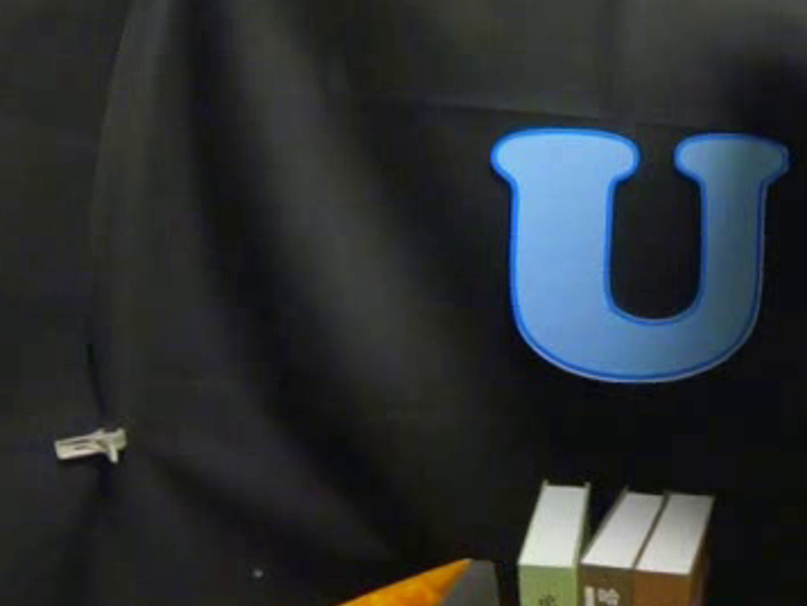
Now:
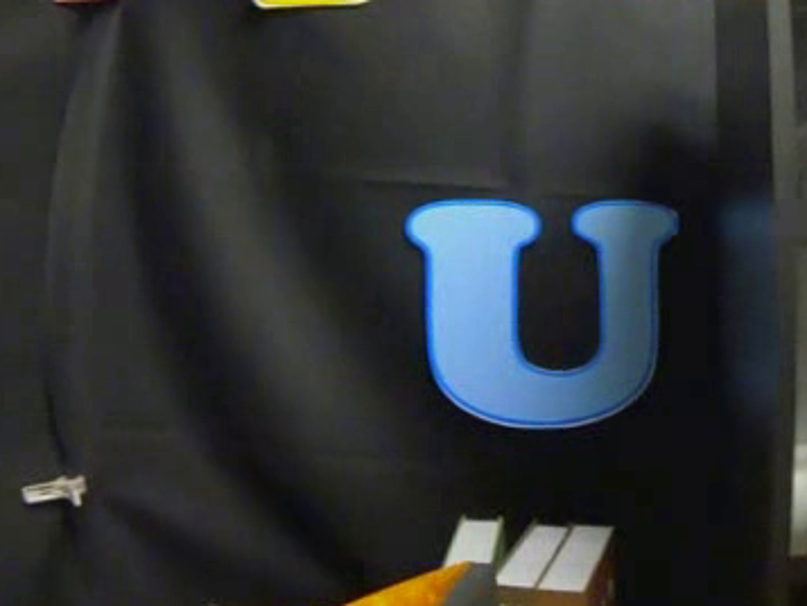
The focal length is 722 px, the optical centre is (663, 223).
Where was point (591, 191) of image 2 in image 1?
[696, 122]
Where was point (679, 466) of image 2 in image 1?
[794, 427]
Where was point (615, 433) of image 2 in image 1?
[715, 388]
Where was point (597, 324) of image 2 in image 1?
[698, 268]
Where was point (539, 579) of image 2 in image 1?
[636, 557]
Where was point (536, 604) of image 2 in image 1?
[632, 587]
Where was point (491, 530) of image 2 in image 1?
[577, 498]
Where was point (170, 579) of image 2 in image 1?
[214, 544]
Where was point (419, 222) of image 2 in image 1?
[505, 153]
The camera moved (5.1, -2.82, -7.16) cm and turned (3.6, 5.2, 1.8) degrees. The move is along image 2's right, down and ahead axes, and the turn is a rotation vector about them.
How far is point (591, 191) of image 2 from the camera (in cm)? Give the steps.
Match in image 1: (696, 122)
Lens distortion: too large to triangulate
Depth: about 92.1 cm
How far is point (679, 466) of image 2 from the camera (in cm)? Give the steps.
Match in image 1: (794, 427)
Lens distortion: too large to triangulate
Depth: about 89.9 cm
